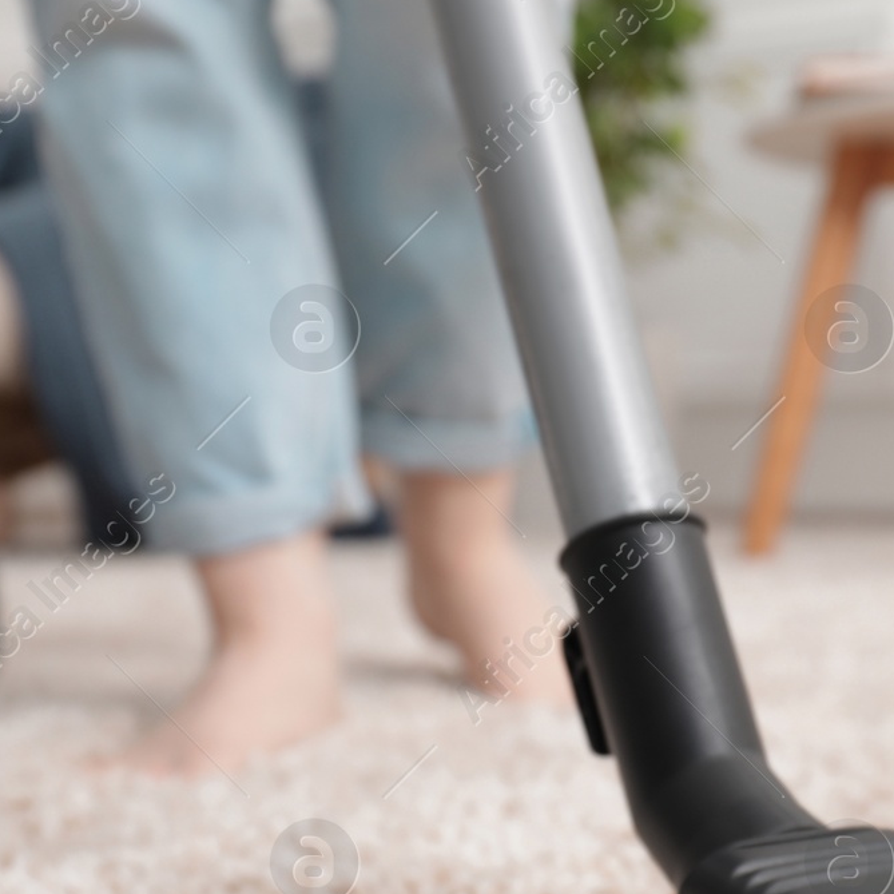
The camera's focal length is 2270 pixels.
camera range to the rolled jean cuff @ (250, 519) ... 143 cm
